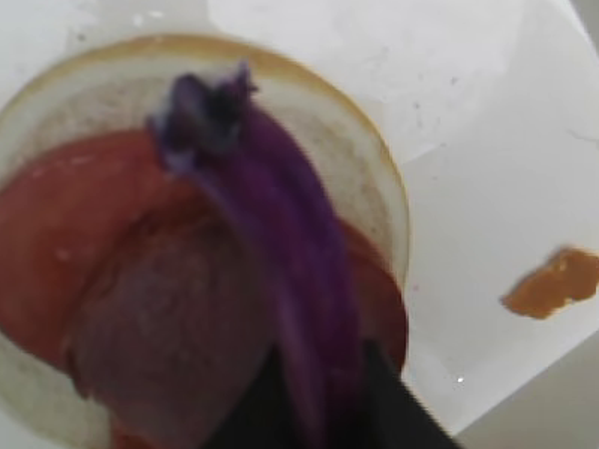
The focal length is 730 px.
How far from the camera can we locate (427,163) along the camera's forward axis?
0.536 feet

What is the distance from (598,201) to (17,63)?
132mm

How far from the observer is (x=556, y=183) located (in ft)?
0.562

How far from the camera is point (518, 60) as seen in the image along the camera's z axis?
0.159 metres

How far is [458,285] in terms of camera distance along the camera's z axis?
0.176m

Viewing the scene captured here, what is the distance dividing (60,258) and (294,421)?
62 mm

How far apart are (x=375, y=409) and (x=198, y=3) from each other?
8.8 cm

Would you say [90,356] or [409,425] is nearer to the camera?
[409,425]

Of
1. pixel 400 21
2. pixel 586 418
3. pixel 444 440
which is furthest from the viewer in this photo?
pixel 586 418

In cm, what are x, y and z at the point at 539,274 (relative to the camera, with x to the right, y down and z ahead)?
(5.9, 1.2, 17.9)

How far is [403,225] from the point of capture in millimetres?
155

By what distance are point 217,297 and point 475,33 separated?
80 millimetres

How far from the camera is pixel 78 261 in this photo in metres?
0.133

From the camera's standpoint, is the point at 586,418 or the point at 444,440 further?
the point at 586,418

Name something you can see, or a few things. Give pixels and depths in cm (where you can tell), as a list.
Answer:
- patty (163, 334): 12.5 cm
- glossy shred (276, 222)

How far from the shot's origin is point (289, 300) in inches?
4.29

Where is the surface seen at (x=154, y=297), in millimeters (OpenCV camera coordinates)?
(-24, 12, 123)

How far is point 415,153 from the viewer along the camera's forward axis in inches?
6.37
